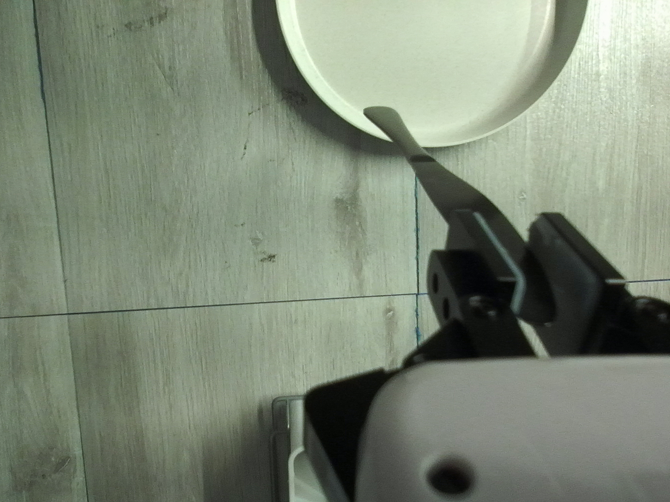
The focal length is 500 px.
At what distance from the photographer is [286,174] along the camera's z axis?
428 mm

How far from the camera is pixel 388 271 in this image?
1.475 feet

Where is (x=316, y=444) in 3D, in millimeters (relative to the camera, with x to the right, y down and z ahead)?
(-4, 36, 94)

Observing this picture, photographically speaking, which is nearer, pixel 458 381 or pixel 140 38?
pixel 458 381

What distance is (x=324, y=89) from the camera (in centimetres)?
40.7

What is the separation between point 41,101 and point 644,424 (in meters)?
0.457

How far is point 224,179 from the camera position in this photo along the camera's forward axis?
423 mm

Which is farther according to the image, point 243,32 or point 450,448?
point 243,32

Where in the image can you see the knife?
[441,182]

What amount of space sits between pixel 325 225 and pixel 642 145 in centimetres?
28.8

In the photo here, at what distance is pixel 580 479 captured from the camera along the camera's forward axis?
0.066 metres

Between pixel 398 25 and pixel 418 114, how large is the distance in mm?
74

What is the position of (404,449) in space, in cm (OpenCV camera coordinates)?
(1.0, 2.7, 7.0)

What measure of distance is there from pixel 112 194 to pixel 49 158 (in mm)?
59

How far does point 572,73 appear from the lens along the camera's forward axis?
444 millimetres

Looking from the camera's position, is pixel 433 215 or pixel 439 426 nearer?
pixel 439 426

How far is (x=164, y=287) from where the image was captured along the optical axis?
1.410 ft

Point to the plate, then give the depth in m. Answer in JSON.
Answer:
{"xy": [431, 56], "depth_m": 0.426}

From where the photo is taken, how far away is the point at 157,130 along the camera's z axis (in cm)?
41.2
